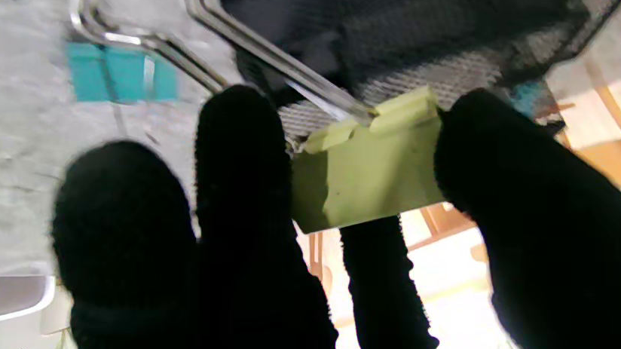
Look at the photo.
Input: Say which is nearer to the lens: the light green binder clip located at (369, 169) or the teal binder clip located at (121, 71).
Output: The light green binder clip.
